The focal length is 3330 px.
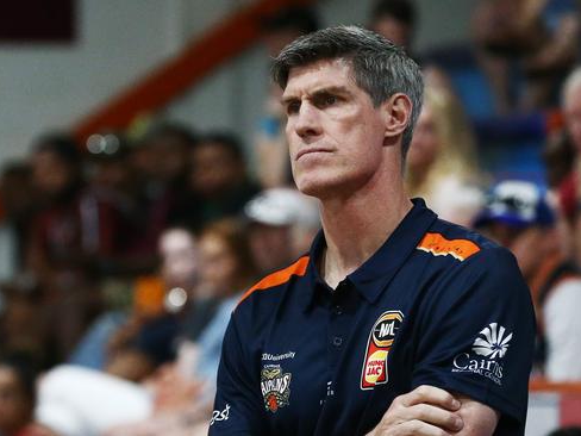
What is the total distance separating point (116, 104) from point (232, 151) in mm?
5568

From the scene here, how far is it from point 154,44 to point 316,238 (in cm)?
1755

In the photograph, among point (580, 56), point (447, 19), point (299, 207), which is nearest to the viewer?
point (299, 207)

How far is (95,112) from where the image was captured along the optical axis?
24.5 metres

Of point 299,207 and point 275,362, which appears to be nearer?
point 275,362

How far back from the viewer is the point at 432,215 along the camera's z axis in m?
7.02

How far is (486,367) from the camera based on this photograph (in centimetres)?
636

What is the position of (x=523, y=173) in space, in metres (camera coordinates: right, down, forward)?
(1.18, -0.23, 16.91)

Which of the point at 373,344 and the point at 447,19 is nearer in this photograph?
the point at 373,344

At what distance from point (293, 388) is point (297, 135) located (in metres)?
0.53

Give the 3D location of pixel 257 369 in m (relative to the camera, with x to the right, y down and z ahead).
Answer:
(-0.07, 0.32, 7.02)

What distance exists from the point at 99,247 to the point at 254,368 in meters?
14.4

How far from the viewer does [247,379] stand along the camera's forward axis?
709 centimetres

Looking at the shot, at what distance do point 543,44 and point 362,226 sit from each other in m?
11.8

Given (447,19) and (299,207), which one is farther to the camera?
(447,19)

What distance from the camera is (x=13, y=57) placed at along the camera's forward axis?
80.3 feet

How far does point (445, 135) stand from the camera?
47.2 feet

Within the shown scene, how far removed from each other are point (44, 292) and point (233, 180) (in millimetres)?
2349

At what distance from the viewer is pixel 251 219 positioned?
593 inches

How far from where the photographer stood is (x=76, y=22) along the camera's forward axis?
24638mm

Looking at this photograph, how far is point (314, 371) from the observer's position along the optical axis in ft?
22.1

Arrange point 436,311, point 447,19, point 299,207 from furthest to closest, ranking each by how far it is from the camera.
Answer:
point 447,19, point 299,207, point 436,311

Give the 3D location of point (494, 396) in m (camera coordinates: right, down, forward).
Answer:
(0.39, 0.34, 6.36)
